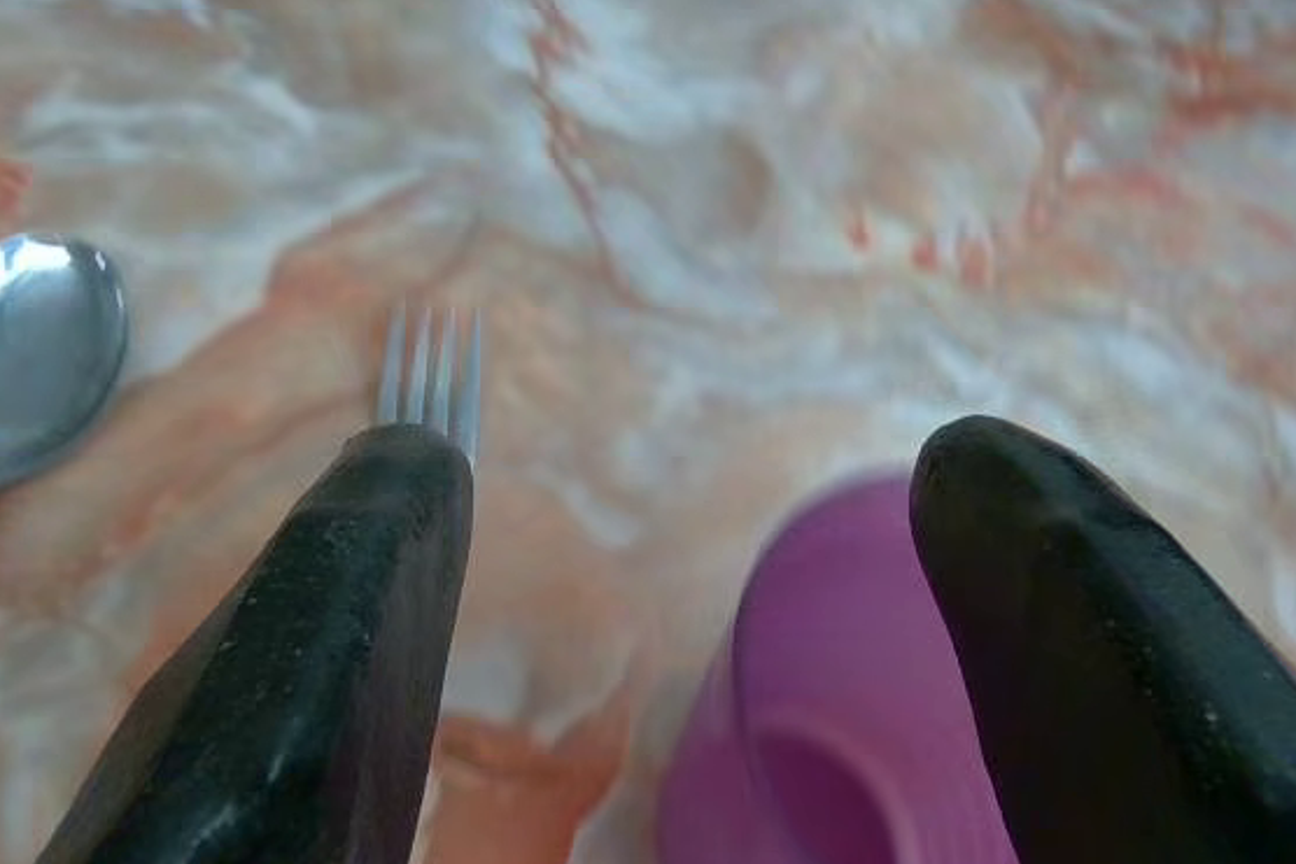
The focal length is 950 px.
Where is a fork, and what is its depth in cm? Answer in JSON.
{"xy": [434, 366], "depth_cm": 24.2}
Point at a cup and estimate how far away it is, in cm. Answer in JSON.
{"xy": [814, 795], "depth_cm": 19.4}
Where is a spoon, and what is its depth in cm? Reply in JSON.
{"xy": [15, 352], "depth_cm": 20.1}
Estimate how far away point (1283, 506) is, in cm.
28.2
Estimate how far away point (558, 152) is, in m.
0.308
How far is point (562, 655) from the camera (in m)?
0.203
